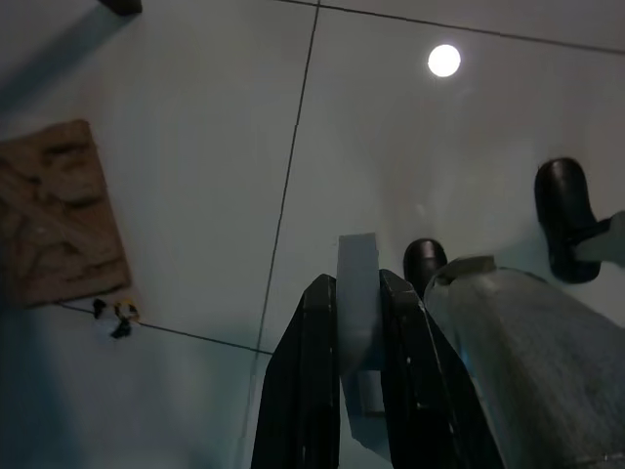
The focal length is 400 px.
From where the camera is, is the flat pale strip seen at [357, 293] the more distant one compared to the spot at [354, 207]? Reply YES or NO. NO
From where the camera is, is the spot at [299, 23] the more distant one compared to the spot at [341, 366]? Reply YES or NO. YES
how far between the flat pale strip seen at [357, 293] and the spot at [228, 326]
In cm, please. Digits only. 66
Estimate depth: the spot at [243, 225]. In cm, please. Digits only. 68
Report the depth value at the spot at [228, 326]. In cm, please. Digits only. 71
If I drew a straight line from the spot at [243, 225] to the spot at [354, 207], how long would it be in cm? Digits only. 19
I want to know how far the spot at [341, 366] is from the spot at [341, 31]. In cm, please. Digits only. 64
camera to the spot at [263, 340] distance pls
In cm, please. Digits only. 71
